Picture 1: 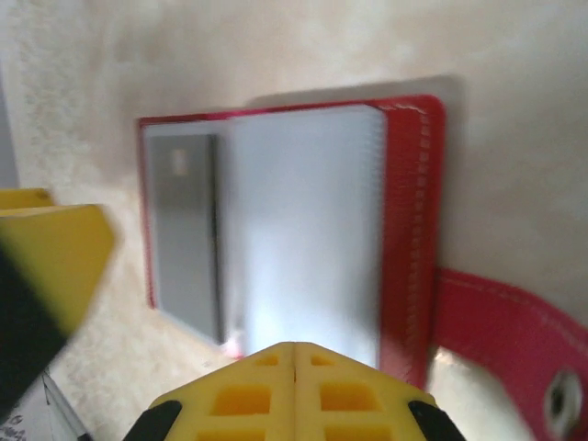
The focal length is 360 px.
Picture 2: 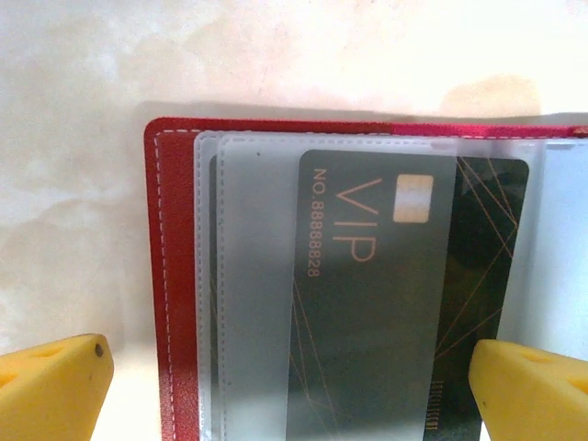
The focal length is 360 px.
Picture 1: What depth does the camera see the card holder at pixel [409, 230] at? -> around 91 mm
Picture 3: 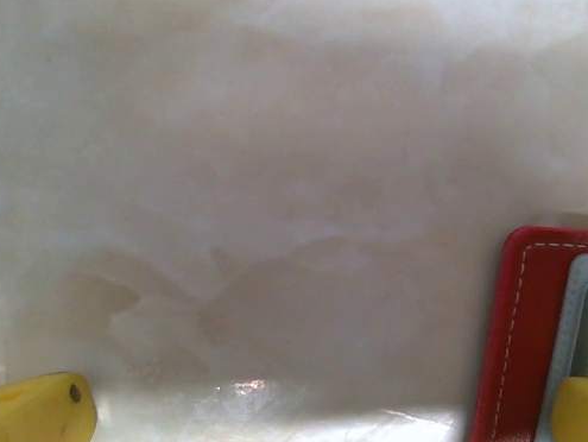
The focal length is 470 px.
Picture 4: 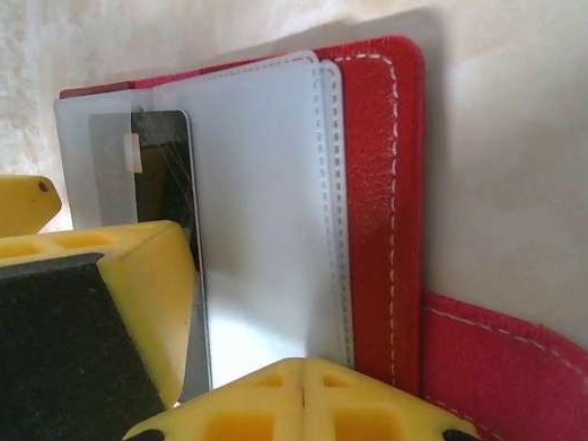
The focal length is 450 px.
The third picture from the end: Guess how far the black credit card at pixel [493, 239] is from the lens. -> around 88 mm
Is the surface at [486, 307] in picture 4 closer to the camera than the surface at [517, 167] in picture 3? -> yes
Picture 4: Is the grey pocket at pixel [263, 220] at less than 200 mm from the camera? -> yes
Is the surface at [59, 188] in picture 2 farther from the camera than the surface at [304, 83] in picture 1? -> no
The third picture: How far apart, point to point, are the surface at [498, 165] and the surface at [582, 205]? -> around 20 mm
